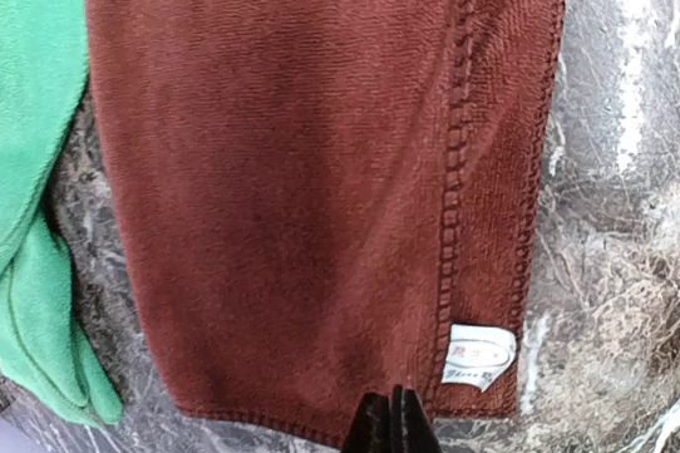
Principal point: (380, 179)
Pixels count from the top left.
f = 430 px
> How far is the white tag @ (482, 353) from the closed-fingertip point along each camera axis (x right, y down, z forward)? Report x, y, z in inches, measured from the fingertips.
(1.2, 0.0, 1.4)
